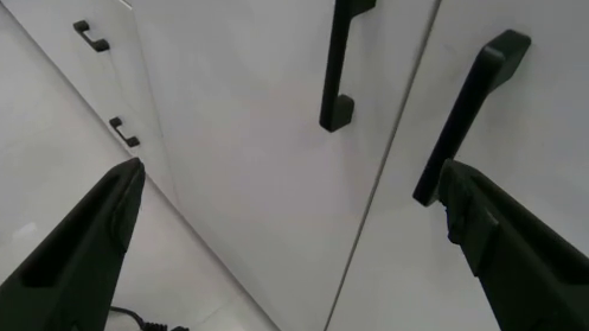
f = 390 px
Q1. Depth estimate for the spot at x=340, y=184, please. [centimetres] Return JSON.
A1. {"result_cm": 30.3}

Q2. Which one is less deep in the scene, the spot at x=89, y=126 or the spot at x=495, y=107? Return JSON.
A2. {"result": "spot at x=495, y=107"}

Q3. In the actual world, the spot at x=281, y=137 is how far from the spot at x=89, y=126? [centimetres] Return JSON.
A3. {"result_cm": 93.8}

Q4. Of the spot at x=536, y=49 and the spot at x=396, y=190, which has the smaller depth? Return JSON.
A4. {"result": "spot at x=536, y=49"}

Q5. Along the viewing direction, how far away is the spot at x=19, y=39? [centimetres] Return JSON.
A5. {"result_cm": 134.6}

